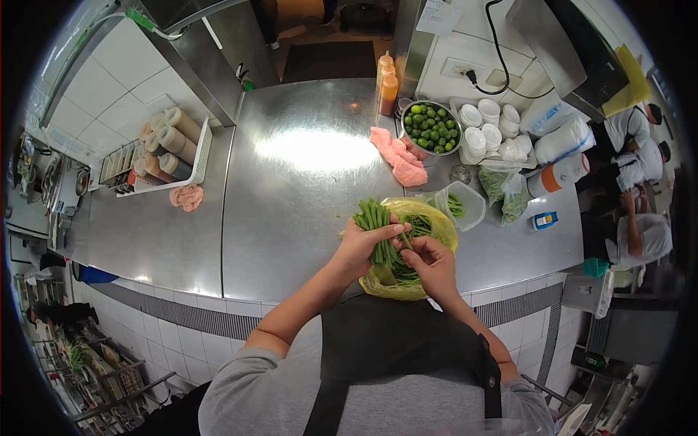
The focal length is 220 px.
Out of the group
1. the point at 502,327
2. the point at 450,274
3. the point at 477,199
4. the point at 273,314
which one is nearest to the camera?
the point at 450,274

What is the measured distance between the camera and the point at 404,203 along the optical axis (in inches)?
17.17

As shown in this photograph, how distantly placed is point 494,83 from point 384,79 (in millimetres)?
341

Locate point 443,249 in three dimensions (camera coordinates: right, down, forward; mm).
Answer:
(155, 50, 345)

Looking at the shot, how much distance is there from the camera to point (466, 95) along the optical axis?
577 mm

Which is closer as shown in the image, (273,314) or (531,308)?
(273,314)

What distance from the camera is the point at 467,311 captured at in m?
0.332

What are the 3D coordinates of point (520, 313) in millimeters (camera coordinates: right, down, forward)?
(1598, 882, 1493)

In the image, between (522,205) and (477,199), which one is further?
(522,205)

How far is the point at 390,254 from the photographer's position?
1.231ft

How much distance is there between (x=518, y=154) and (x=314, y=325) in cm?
74.5

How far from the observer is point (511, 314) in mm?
1515

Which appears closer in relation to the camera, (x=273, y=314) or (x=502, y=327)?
(x=273, y=314)

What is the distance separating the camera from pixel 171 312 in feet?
4.756

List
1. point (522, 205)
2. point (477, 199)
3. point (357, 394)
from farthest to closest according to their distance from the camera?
point (522, 205)
point (477, 199)
point (357, 394)

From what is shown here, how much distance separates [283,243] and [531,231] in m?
0.822

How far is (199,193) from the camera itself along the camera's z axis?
61.8 cm

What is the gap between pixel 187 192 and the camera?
59.2cm

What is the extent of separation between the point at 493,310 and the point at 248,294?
188.4cm

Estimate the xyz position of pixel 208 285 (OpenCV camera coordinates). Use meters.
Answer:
(-0.444, 0.212, 0.583)

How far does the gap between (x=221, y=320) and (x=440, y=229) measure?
177.8 centimetres

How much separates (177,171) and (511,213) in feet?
3.376

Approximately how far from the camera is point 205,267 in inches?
23.25
